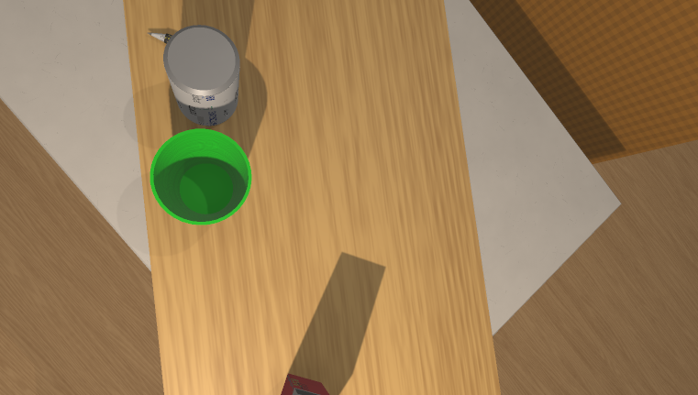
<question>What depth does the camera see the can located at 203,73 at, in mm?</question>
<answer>It's 454 mm away.</answer>
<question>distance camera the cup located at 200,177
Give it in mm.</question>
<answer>559 mm, roughly.</answer>
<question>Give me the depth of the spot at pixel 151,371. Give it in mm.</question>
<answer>The camera is 1359 mm from the spot at pixel 151,371.</answer>
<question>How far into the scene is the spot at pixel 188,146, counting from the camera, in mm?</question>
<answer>496 mm, roughly.</answer>
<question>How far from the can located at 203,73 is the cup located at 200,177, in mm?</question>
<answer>My estimate is 141 mm.</answer>
